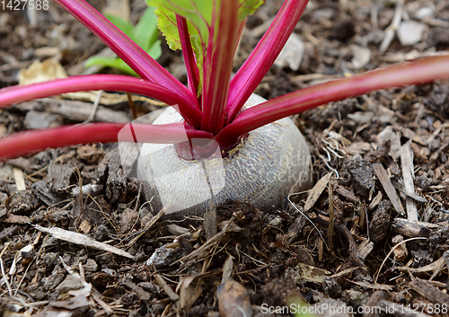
what length is the wood chip at (82, 240)
4.4 cm
Which is at less depth: the wood chip at (82, 240) or the green leaf at (136, 35)?
the wood chip
Judging from the image, how far is the wood chip at (82, 240) from the green leaf at (136, 35)?
13.2 cm
